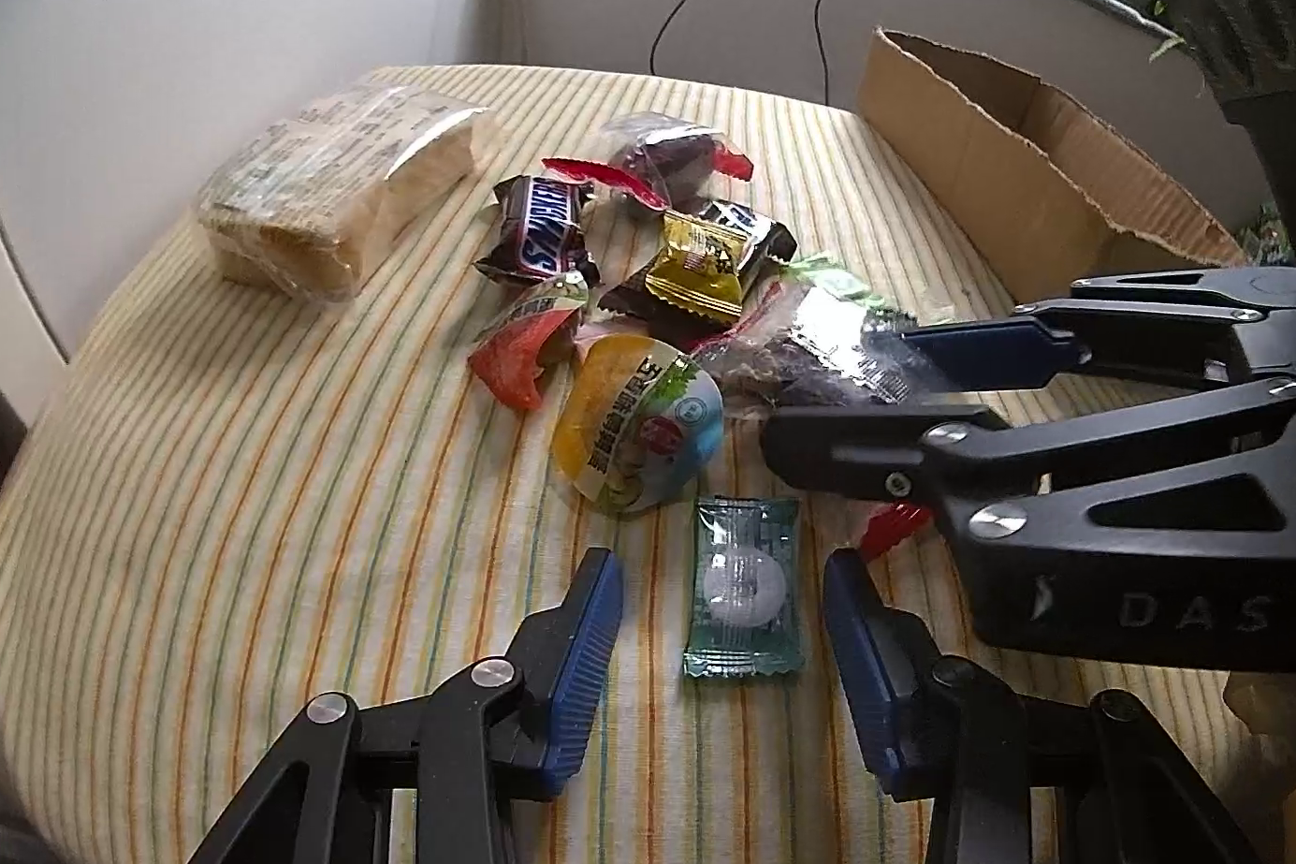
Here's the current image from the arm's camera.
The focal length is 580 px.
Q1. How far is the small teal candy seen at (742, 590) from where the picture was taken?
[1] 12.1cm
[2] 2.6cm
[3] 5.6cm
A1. 1

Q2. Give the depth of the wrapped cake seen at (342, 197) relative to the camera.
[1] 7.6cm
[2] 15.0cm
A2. 2

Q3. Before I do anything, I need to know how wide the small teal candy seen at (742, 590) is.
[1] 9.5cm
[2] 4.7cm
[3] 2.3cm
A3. 3

